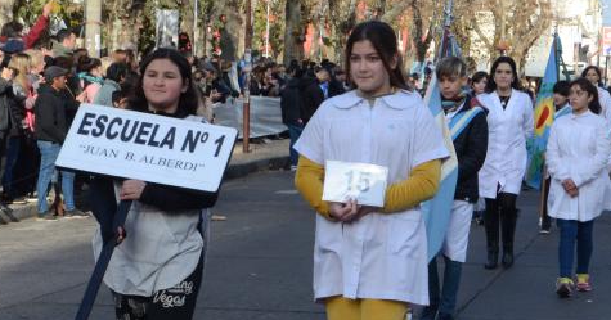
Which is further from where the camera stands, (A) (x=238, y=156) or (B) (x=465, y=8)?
(B) (x=465, y=8)

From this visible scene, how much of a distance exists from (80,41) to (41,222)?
24.8m

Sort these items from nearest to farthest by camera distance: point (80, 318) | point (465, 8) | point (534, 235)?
point (80, 318), point (534, 235), point (465, 8)

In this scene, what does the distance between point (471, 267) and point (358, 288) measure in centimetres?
699

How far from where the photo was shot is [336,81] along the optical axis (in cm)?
2856

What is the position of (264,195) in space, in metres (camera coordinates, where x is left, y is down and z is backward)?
(0.58, 0.51, -19.96)

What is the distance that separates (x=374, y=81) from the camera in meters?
5.43

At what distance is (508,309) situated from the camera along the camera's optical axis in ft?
32.8

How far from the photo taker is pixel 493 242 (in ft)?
39.8

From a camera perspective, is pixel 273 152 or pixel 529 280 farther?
pixel 273 152

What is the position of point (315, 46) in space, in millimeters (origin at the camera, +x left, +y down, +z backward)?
(-494, -5361, -67245)

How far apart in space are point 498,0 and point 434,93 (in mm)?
59972

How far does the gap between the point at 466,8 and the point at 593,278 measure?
53693 mm

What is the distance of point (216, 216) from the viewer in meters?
16.6

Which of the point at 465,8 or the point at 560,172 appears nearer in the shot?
the point at 560,172

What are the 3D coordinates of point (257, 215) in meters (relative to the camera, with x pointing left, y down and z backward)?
(0.57, 0.66, -16.97)

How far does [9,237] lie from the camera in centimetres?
1448

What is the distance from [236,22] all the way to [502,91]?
83.9 feet

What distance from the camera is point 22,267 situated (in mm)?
12048

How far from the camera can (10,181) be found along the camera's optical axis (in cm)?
1669

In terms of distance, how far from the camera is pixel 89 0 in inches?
1060

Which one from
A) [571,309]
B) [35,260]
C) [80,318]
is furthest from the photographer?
[35,260]

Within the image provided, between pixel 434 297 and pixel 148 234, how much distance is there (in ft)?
13.5
